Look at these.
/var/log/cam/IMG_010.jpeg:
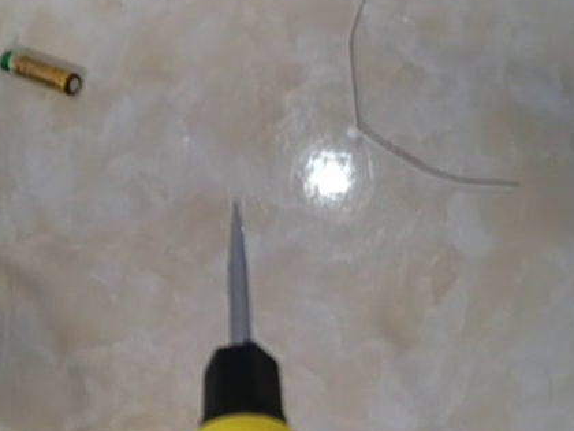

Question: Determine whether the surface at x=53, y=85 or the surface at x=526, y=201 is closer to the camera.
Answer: surface at x=526, y=201

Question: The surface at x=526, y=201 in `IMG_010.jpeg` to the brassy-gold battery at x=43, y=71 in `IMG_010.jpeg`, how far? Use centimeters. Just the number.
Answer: 21.1

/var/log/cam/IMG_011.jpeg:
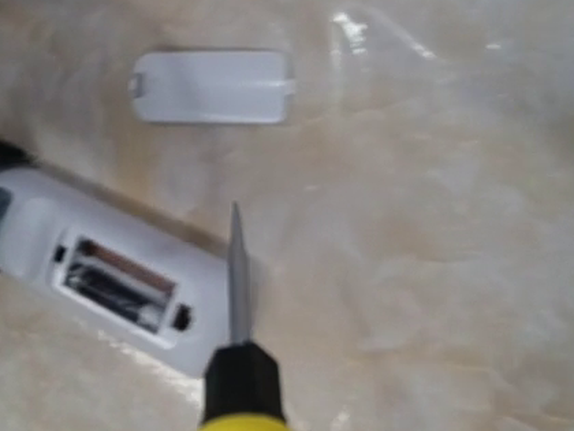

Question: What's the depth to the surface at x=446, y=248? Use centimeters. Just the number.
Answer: 24.3

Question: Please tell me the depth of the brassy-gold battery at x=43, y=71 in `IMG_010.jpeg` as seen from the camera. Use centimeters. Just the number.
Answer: 29.7

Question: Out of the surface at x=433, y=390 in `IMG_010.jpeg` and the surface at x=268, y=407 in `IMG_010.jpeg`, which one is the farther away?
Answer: surface at x=433, y=390 in `IMG_010.jpeg`

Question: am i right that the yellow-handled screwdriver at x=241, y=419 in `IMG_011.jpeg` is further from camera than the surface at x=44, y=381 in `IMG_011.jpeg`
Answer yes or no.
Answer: No.

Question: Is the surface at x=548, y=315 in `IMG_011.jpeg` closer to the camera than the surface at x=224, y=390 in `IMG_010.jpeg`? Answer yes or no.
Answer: No.

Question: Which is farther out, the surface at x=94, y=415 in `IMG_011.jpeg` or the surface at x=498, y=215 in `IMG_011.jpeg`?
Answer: surface at x=94, y=415 in `IMG_011.jpeg`

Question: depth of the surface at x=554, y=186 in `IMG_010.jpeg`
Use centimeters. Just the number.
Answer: 24.6

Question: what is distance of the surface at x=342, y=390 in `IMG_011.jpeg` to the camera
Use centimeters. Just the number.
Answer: 25.3

